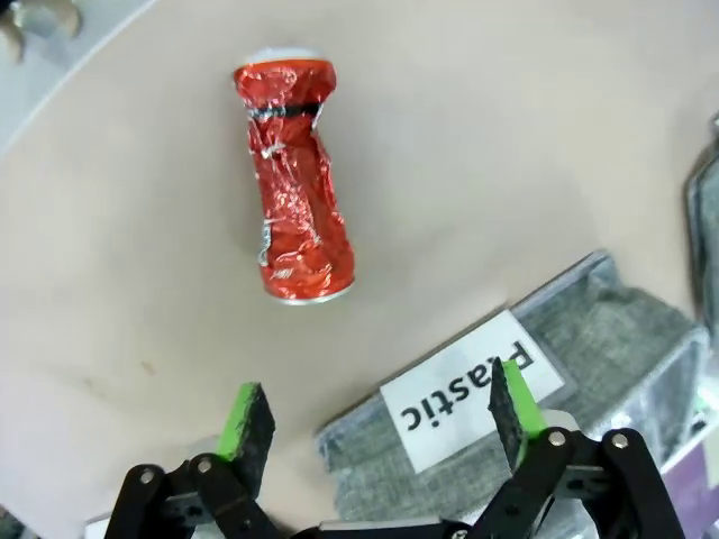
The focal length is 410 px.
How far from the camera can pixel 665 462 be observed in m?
0.294

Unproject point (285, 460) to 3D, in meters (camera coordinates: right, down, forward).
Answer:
(-0.061, 0.152, 0.308)

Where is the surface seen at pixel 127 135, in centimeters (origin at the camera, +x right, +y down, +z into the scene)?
(-13.8, -8.3, 20.5)

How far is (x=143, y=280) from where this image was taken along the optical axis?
0.779ft

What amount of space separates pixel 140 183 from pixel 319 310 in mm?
139

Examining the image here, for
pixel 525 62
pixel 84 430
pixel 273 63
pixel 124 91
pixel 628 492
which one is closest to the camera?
pixel 628 492

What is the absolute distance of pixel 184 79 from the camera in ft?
0.656

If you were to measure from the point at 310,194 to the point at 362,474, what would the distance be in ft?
0.606

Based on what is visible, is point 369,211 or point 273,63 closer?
point 273,63

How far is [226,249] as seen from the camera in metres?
0.240

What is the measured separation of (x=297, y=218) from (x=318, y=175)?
24 millimetres

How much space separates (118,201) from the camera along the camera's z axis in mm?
218

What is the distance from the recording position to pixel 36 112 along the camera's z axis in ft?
0.613

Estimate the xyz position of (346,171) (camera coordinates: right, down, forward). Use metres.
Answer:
(-0.008, -0.061, 0.233)

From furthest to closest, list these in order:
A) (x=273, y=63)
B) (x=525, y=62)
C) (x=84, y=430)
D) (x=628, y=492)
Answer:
(x=84, y=430)
(x=525, y=62)
(x=273, y=63)
(x=628, y=492)

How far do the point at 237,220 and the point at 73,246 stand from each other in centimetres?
11.6

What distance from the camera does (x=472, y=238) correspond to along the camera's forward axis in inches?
10.29

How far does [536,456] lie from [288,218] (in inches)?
5.99

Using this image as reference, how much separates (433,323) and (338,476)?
0.417 feet

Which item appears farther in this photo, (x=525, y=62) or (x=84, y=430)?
(x=84, y=430)

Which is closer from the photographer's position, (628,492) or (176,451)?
(628,492)

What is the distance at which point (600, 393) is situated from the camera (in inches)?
7.91

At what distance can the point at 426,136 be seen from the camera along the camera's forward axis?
0.762 ft
